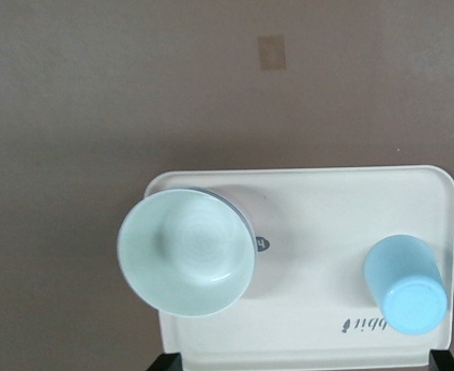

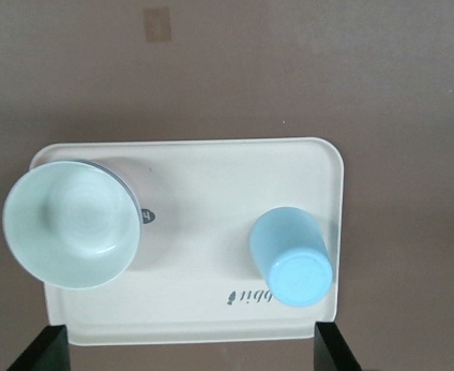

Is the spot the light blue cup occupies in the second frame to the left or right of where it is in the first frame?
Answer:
Left.
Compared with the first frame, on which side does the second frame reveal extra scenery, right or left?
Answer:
Right.
